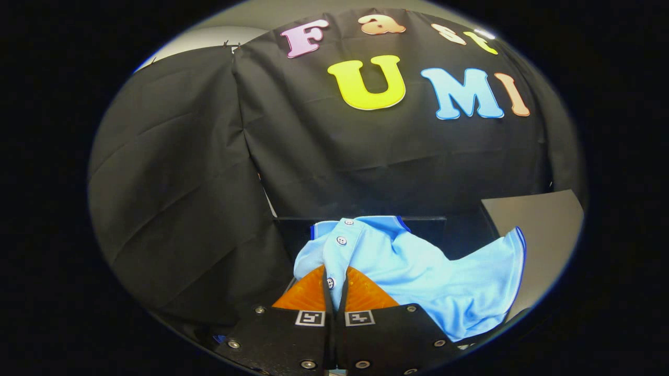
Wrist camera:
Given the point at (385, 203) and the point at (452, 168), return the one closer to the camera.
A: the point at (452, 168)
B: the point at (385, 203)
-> A
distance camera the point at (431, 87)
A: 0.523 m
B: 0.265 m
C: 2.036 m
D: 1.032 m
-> A
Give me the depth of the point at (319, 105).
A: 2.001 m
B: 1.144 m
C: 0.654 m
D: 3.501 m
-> C
